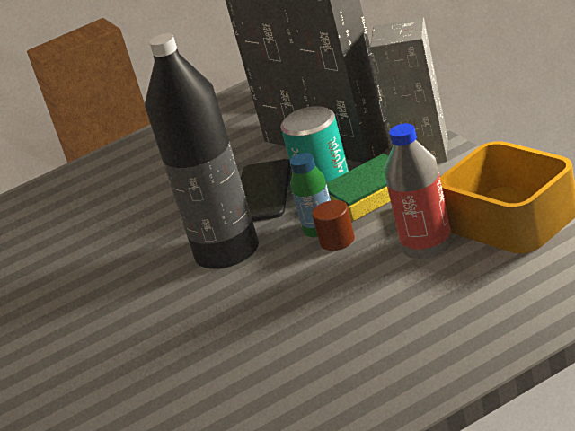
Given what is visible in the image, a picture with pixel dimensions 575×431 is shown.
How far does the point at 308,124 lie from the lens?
1.838 metres

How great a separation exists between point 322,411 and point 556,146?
2269 mm

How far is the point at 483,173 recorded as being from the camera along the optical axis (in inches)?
70.06

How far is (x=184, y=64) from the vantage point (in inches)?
66.34

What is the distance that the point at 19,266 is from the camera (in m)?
1.924

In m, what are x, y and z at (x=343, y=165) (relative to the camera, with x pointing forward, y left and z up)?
(1.873, -0.076, 0.067)

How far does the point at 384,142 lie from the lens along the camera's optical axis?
6.399 ft

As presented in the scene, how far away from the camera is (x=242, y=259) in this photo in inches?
70.77

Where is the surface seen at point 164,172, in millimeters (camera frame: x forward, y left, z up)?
(2055, 181, 63)

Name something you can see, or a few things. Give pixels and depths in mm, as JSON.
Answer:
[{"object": "bottle", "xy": [199, 159], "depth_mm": 1713}]

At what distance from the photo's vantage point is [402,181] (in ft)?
5.419

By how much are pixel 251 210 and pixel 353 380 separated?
0.414m

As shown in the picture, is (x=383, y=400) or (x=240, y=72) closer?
(x=383, y=400)

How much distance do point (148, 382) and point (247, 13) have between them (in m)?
0.574

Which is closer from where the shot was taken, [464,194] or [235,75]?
[464,194]

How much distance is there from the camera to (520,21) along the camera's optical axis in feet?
14.159

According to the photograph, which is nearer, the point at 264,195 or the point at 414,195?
the point at 414,195

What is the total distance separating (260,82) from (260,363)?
0.530m
